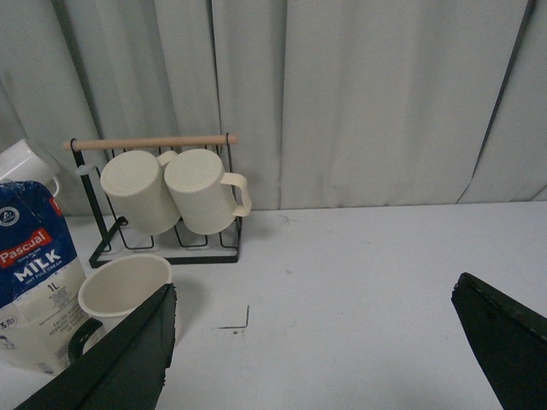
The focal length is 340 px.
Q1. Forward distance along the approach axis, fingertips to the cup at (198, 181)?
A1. Approx. 29.8 cm

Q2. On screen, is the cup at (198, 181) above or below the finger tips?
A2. Above

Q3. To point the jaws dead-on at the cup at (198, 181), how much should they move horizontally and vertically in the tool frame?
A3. Left 10.0 cm, then down 10.8 cm

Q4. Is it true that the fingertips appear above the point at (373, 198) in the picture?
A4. No

